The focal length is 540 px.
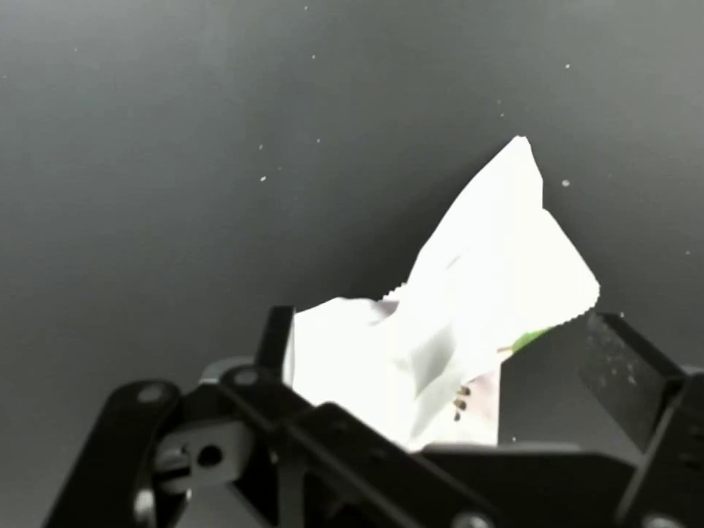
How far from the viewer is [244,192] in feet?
0.763

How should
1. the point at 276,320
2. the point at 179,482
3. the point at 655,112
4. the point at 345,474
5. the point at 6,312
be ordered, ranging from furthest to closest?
the point at 6,312
the point at 655,112
the point at 276,320
the point at 179,482
the point at 345,474

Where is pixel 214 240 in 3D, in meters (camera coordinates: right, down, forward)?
(-0.062, -0.010, 0.240)

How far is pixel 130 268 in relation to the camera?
249 mm

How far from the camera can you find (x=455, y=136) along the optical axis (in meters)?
0.215

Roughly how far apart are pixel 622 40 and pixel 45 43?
0.230 metres

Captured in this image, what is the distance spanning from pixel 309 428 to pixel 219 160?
0.164 meters

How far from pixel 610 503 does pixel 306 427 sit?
1.95 inches

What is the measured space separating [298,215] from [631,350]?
0.462ft

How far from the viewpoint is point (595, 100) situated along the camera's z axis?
8.05 inches

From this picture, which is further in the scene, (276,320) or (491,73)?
(491,73)

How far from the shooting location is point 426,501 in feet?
0.239

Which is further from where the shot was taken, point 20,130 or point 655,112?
point 20,130

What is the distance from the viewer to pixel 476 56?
8.12 inches

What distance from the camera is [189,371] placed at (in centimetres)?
26.1

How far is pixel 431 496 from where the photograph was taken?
74mm

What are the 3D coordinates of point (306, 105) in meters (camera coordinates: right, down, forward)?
(-0.019, -0.065, 0.219)

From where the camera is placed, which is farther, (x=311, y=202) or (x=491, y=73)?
(x=311, y=202)

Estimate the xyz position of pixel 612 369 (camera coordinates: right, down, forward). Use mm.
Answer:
(69, 28, 145)

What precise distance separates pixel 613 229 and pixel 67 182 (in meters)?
0.236

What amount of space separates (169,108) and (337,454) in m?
0.187

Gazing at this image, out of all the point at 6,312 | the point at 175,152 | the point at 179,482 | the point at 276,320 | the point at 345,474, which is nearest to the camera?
the point at 345,474

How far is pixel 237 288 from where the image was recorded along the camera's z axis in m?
0.246
